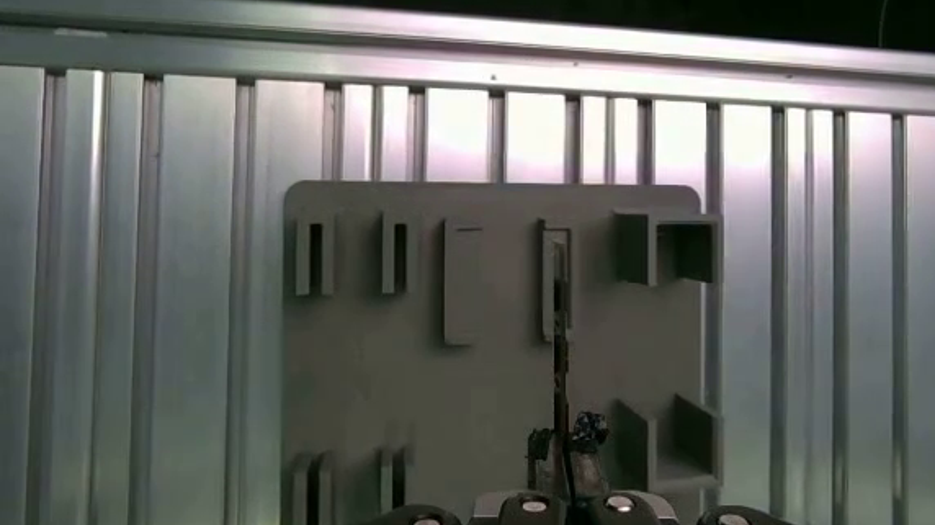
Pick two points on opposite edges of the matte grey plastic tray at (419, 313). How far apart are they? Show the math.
Physical size ≈ 20.5 cm
Edges: (285, 367), (700, 367)
Size in pixels = 700 - 285 = 415 px
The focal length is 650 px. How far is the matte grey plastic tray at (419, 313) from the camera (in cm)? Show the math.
Depth = focal length * physical size / size in pixels = 650 * 20.5 / 415 = 32.1 cm
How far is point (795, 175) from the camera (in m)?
0.359
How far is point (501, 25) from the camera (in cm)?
32.5
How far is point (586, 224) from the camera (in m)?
0.326
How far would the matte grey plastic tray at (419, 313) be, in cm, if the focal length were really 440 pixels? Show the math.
Depth = focal length * physical size / size in pixels = 440 * 20.5 / 415 = 21.7 cm
